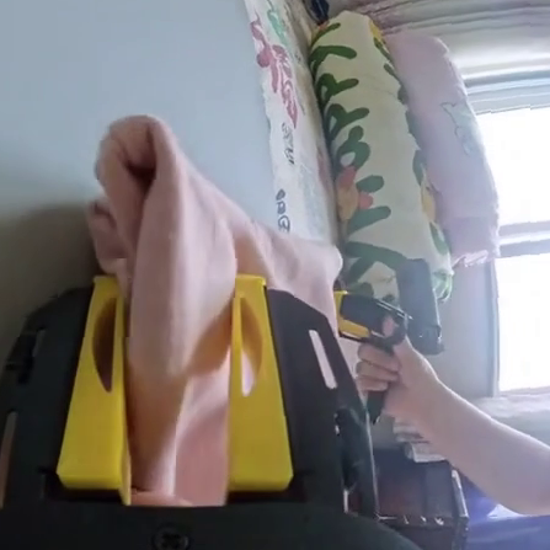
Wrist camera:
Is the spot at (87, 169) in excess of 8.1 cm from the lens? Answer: Yes
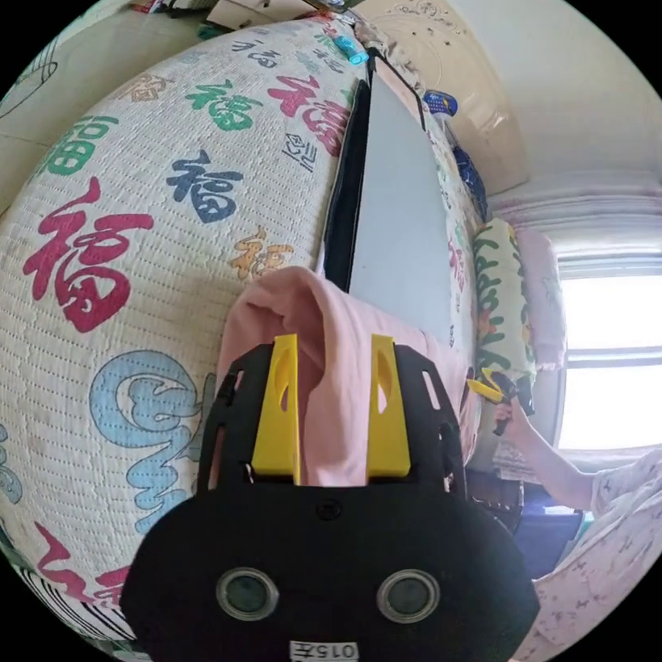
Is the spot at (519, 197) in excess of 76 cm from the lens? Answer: Yes
